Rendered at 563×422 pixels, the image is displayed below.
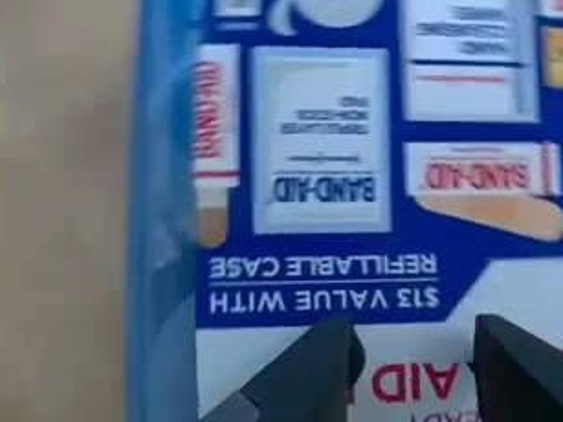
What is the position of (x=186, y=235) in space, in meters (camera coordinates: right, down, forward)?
(-0.016, 0.004, 0.105)

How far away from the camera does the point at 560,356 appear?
0.080m

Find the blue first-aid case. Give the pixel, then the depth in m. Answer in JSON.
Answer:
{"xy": [505, 131], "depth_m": 0.105}

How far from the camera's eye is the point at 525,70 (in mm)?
106

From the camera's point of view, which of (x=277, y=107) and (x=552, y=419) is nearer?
(x=552, y=419)

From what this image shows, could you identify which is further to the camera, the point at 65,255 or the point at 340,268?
the point at 65,255

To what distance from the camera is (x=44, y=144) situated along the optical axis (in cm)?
14.6

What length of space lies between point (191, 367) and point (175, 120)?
4.3 cm

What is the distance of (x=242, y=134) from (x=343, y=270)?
1.16 inches

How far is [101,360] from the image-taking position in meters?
0.142

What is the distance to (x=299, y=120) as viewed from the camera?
0.106 meters

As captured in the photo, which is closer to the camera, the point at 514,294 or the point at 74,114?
the point at 514,294

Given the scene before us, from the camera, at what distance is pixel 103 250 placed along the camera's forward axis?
0.144 metres

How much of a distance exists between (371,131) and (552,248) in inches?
1.54

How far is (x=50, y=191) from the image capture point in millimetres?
145

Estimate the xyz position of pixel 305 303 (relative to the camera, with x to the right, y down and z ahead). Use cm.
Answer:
(0.4, 1.6, 10.3)

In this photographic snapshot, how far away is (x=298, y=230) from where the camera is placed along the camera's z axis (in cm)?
10.4

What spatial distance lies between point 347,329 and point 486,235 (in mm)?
30
